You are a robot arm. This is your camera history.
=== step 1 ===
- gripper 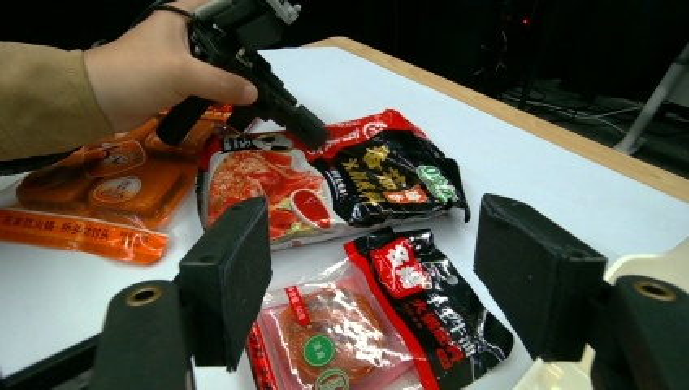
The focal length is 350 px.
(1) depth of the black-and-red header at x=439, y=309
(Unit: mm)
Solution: 230 millimeters.
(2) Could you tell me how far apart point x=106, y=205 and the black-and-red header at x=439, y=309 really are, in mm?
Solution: 267 millimeters.
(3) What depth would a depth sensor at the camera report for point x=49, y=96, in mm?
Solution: 229 millimeters.
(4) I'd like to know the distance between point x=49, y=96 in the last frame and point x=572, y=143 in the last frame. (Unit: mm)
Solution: 486 millimeters.
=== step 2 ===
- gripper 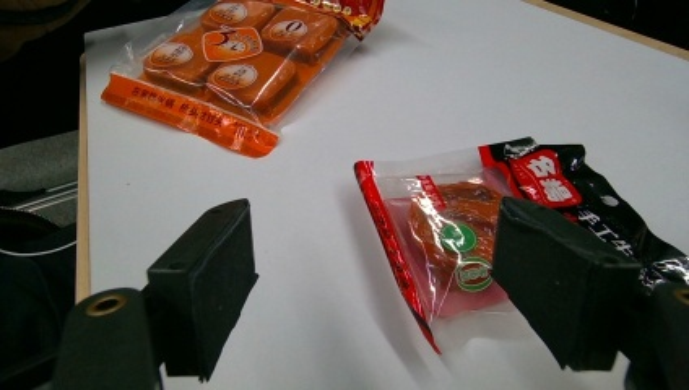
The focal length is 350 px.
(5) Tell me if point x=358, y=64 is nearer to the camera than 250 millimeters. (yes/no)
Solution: No.
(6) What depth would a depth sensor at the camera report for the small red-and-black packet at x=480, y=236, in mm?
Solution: 172 millimeters.
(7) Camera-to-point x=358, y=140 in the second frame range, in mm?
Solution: 262 millimeters.
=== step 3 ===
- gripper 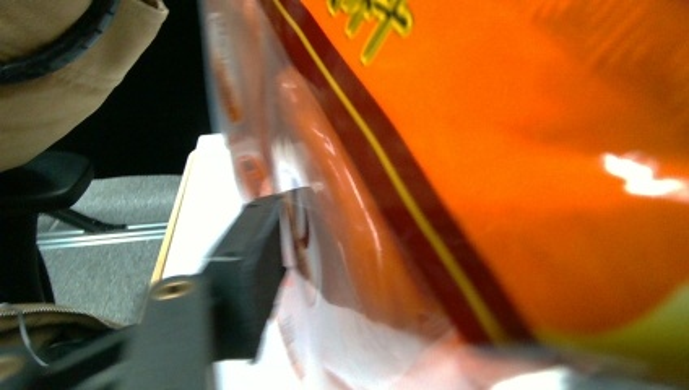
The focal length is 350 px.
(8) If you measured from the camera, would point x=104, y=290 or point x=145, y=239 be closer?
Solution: Point x=104, y=290.
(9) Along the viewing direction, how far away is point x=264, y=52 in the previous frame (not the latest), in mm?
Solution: 320 millimeters.
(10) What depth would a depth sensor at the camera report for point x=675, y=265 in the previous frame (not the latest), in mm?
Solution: 174 millimeters.
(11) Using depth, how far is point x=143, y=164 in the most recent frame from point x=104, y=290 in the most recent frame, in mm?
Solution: 582 millimeters.
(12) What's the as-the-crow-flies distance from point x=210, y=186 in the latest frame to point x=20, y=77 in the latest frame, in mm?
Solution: 166 millimeters.
